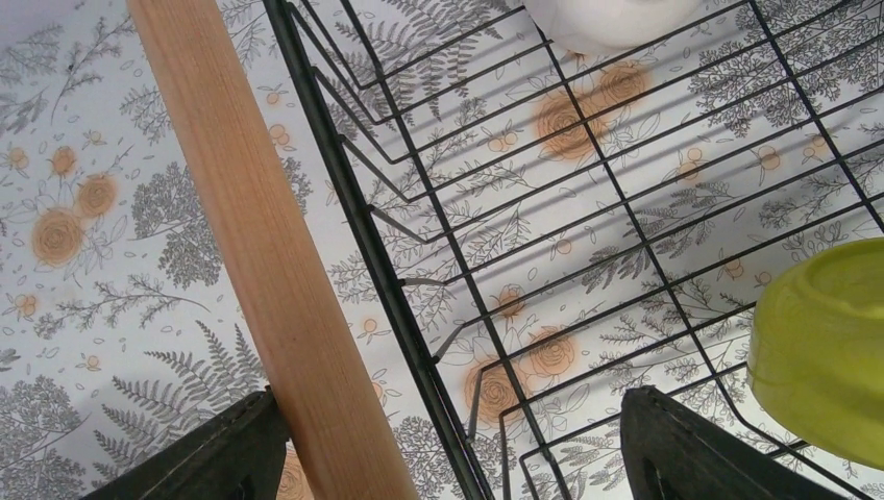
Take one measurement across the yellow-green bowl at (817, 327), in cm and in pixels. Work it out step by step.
Actual size ≈ 7.8 cm
Edges: (816, 255), (816, 445)
Size in the image = 445 − 255 = 190 px
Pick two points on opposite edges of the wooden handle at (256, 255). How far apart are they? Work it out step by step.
Actual size ≈ 1.7 cm
Edges: (226, 268), (309, 234)
Size in the image = √((309 − 226)² + (268 − 234)²) = 90 px
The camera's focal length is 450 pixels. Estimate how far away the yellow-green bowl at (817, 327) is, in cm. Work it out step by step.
Depth = focal length × actual size ÷ size in the image = 450 × 7.8 ÷ 190 = 18.5 cm
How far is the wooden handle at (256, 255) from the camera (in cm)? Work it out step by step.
Depth = focal length × actual size ÷ size in the image = 450 × 1.7 ÷ 90 = 8.5 cm
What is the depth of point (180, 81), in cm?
9.2
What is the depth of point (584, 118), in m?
0.284
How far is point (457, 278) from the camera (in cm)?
28.0
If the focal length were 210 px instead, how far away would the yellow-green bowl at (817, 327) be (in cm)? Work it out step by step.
Depth = focal length × actual size ÷ size in the image = 210 × 7.8 ÷ 190 = 8.6 cm
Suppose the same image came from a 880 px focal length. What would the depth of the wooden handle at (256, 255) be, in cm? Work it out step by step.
Depth = focal length × actual size ÷ size in the image = 880 × 1.7 ÷ 90 = 16.6 cm
